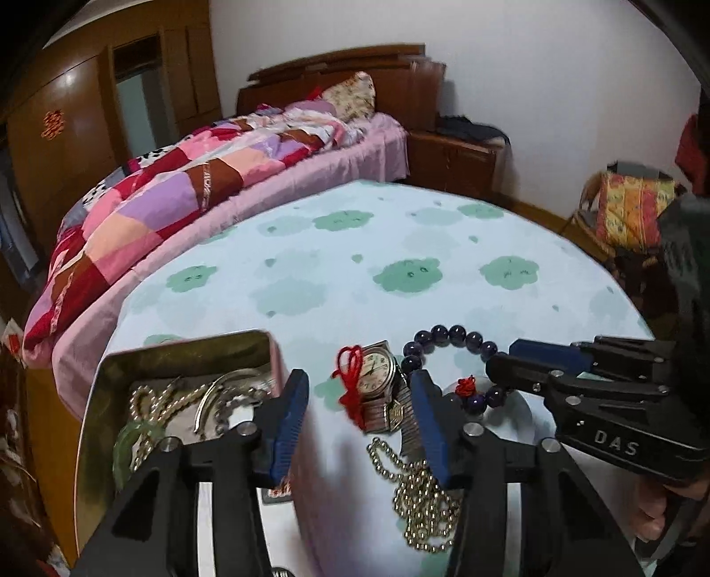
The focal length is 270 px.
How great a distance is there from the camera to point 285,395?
9.8 centimetres

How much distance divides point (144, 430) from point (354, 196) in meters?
0.358

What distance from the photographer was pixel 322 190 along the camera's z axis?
1.000 m

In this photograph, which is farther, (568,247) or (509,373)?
(568,247)

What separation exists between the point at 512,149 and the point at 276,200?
4.816ft

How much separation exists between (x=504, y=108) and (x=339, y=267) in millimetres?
1725

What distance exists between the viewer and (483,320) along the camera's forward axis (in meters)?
0.210

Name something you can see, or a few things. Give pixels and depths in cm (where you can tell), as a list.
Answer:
- gold bead chain [422,497]
- red cord [351,382]
- metal tin [107,382]
- wristwatch [377,369]: 17.3 cm
- patterned cushion [630,213]

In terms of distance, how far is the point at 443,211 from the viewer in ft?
1.062

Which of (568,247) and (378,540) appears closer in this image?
(378,540)

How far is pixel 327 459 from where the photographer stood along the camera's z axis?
145 millimetres

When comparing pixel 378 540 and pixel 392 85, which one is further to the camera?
pixel 392 85

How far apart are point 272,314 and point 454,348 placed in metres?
0.152

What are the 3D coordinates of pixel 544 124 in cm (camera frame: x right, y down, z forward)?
(111.2, -108.5, 107.0)

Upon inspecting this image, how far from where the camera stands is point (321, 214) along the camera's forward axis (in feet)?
1.080

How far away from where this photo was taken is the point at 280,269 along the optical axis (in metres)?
0.265

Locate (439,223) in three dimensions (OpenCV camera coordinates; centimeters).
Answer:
(9.8, -9.9, 30.7)

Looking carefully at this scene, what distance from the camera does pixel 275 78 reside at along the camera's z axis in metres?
1.675
